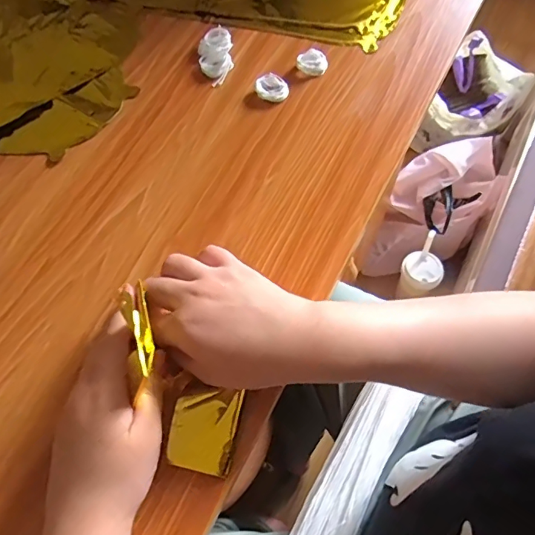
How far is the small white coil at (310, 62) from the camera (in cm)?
49.4
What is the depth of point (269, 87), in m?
0.478
